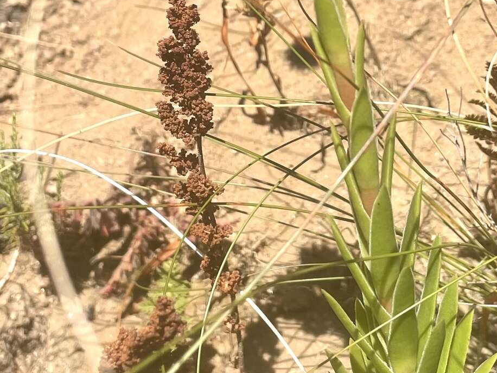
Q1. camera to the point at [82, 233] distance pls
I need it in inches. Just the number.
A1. 11.6

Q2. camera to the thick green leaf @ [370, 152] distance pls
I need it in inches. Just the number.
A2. 7.4

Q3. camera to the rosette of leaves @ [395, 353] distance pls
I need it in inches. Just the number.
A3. 7.9

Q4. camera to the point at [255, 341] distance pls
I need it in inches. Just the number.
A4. 10.9

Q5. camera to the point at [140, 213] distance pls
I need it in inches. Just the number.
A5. 11.7

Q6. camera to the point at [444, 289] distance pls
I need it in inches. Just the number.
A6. 8.0

